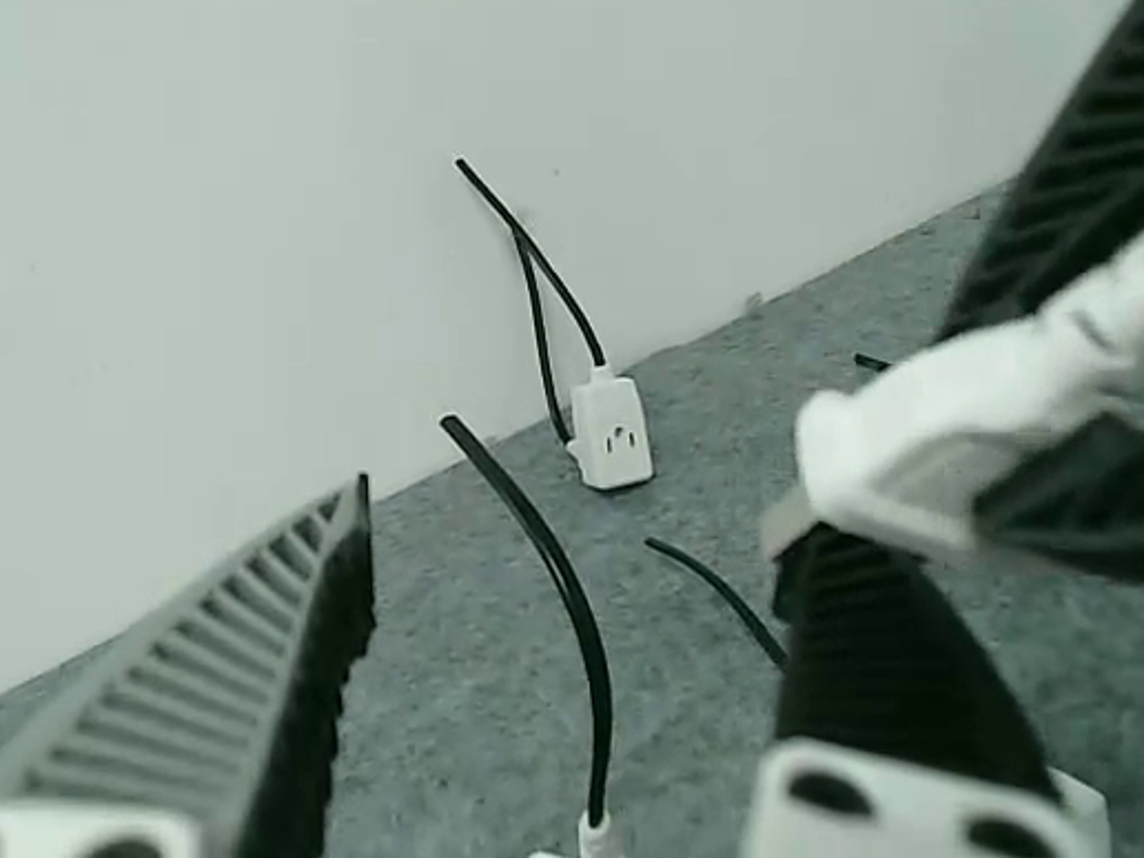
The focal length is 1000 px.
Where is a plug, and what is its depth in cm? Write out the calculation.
Pixel: (608, 446)
Edge pixels: (595, 369), (616, 487)
Apparent size = √((616 − 595)² + (487 − 369)²) = 120 px
Physical size ≈ 5.8 cm
Distance from the camera = focal length × physical size / apparent size = 1000 × 5.8 / 120 = 48.3 cm
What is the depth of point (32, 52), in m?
0.43
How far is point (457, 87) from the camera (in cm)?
51.0
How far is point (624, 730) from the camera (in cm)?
35.2
